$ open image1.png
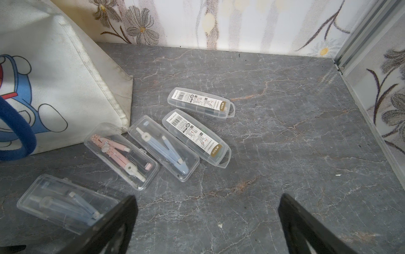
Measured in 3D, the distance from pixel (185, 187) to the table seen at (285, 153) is 180 mm.
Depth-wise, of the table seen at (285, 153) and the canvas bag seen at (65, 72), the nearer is the canvas bag.
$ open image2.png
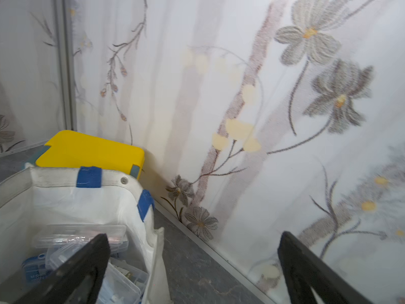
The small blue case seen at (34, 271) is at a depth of 272 mm.
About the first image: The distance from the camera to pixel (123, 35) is 460 mm.
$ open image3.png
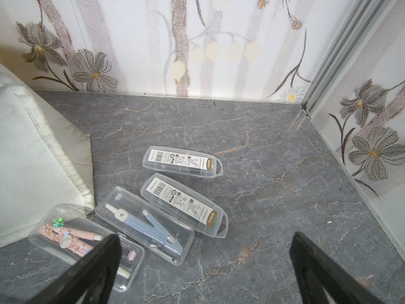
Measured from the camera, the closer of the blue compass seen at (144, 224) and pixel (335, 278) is pixel (335, 278).
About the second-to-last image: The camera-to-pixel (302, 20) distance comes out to 279 mm.
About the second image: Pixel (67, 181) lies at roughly 259 mm from the camera.
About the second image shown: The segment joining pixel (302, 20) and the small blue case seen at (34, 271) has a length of 583 mm.
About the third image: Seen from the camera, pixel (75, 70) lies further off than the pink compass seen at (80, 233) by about 189 mm.
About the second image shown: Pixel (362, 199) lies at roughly 311 mm from the camera.
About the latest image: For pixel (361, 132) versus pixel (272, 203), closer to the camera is pixel (272, 203).
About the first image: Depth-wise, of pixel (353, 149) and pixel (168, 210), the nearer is pixel (168, 210).
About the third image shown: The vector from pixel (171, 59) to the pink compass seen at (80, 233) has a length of 369 mm.
